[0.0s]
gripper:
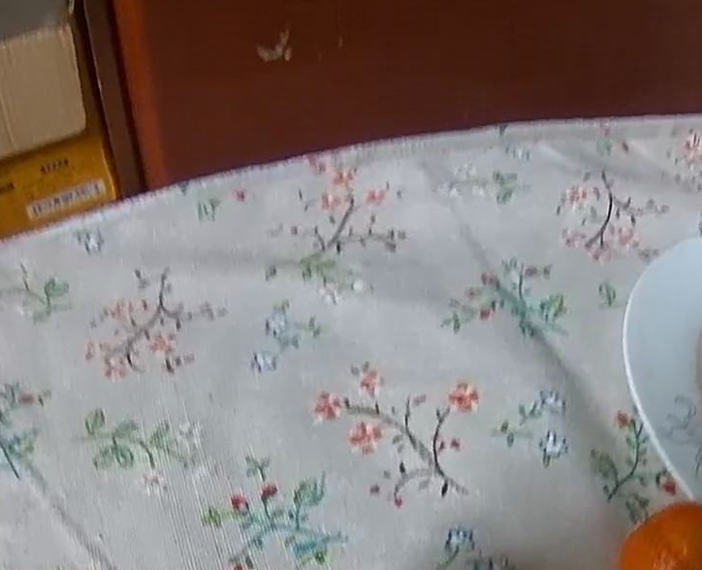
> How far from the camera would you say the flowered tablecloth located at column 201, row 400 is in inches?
9.8
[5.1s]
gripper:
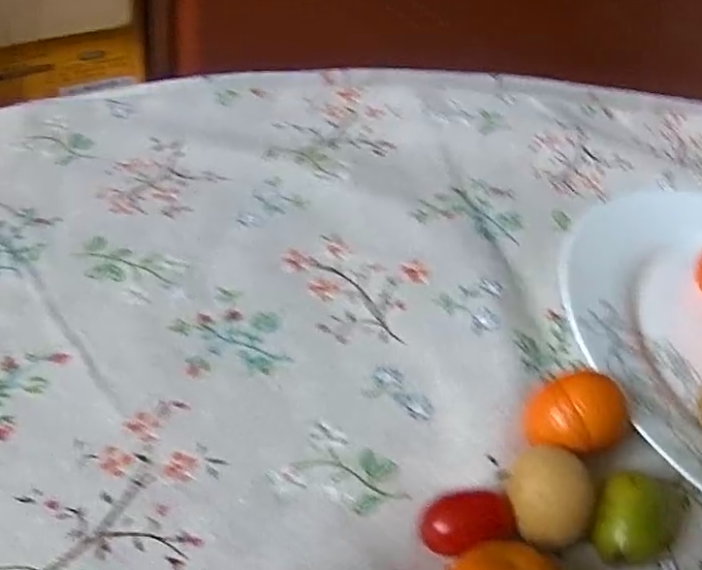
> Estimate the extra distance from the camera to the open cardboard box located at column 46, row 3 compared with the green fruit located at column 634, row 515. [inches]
9.4
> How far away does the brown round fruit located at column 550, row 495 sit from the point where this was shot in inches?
7.6
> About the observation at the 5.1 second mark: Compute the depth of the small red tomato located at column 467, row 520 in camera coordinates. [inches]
7.5
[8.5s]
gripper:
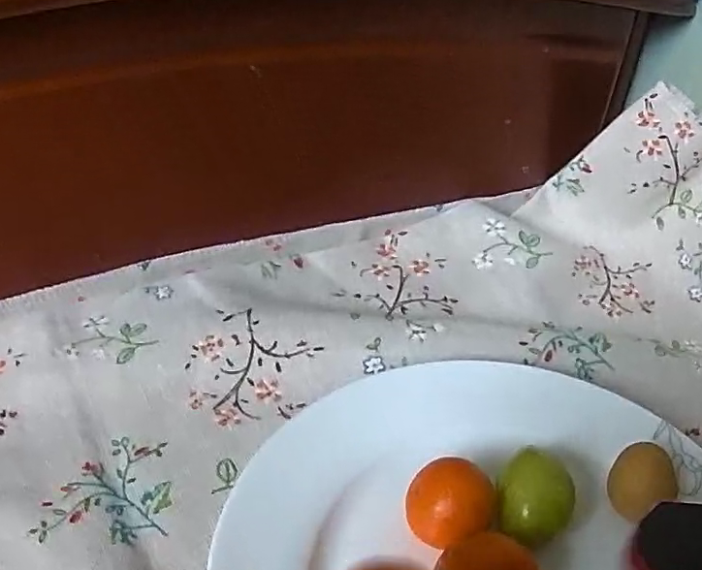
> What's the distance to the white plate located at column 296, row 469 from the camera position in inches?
9.4
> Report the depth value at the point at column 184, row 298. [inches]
12.1
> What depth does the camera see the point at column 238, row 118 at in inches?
11.9
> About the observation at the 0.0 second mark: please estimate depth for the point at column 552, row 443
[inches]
8.9
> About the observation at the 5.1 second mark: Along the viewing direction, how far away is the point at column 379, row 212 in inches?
12.3
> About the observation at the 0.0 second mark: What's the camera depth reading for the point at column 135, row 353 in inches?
10.5
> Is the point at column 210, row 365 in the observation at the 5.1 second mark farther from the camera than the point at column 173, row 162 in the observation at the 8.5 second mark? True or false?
false
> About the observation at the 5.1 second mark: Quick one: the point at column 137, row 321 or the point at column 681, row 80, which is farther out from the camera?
point at column 681, row 80
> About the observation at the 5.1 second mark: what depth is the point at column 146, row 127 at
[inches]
13.6
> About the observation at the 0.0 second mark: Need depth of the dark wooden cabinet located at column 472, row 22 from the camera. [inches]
12.6
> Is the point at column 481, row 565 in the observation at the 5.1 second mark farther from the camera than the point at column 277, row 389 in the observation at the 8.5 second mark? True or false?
false
